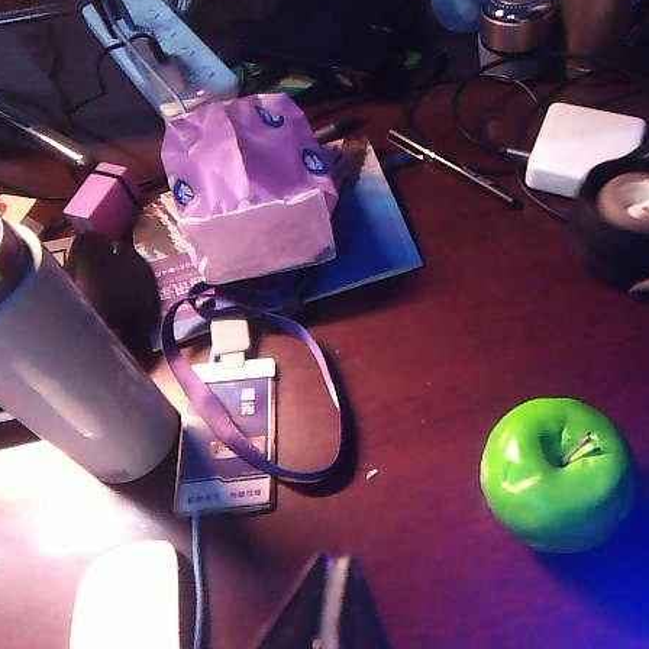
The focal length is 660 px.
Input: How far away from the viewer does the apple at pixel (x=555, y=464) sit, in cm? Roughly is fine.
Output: Roughly 34cm
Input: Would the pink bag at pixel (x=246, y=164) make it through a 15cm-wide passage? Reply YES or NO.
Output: YES
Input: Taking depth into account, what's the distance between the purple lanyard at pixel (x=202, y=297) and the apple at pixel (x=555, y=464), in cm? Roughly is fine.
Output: Roughly 28cm
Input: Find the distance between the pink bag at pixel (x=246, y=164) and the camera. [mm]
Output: Roughly 446mm
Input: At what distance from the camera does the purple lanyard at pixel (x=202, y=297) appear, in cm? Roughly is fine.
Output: Roughly 48cm
